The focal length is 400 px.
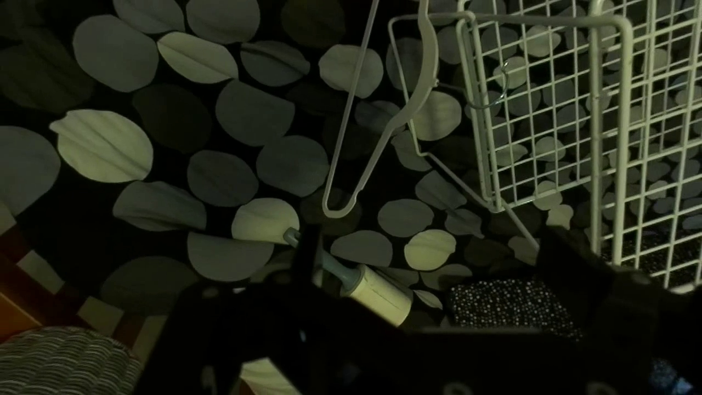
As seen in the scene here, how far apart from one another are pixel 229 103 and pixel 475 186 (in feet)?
1.289

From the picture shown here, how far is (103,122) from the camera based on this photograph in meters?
0.514

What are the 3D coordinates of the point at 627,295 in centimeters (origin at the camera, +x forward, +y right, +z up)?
(10.8, 7.3, -2.6)

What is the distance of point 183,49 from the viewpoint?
48.9 centimetres

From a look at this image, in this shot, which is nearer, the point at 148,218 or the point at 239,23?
the point at 239,23

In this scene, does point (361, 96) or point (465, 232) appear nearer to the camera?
point (361, 96)

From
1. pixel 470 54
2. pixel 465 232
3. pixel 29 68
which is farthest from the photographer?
pixel 465 232

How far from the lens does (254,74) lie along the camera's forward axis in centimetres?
51.0

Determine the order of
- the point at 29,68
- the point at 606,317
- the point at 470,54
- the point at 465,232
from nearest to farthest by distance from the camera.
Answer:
the point at 606,317 → the point at 470,54 → the point at 29,68 → the point at 465,232

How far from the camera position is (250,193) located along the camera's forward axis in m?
0.578

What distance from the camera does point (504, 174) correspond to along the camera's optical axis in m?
0.650

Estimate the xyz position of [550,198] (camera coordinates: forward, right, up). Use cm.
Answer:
(66.7, 32.5, 0.1)

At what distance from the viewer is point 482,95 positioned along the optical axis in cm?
40.6

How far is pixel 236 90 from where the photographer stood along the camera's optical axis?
1.665 ft

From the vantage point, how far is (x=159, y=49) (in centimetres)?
48.4

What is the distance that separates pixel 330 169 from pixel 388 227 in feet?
0.444

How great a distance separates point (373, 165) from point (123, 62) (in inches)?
13.27

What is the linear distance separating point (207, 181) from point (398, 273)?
33.4 centimetres

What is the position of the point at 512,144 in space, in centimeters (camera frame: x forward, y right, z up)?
(61.2, 24.1, 8.3)

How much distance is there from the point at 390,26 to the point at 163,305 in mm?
481

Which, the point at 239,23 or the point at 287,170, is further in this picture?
the point at 287,170

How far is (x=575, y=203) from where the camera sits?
2.242 feet

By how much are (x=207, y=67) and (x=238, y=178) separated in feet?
0.490
